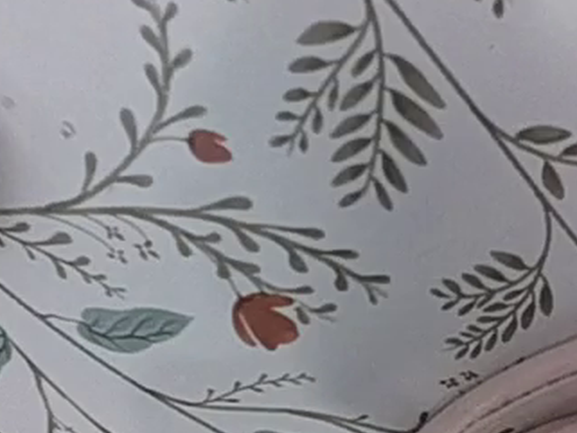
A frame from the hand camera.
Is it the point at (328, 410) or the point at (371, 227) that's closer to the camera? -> point at (371, 227)
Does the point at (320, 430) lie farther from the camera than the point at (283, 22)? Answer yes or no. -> Yes.
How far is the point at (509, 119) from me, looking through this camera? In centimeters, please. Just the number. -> 7.9
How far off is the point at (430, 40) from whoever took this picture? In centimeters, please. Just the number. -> 7.6
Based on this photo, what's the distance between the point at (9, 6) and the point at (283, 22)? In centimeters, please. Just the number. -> 4.2
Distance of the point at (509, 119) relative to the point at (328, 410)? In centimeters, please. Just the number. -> 6.5
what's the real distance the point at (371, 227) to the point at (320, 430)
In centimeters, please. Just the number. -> 4.8
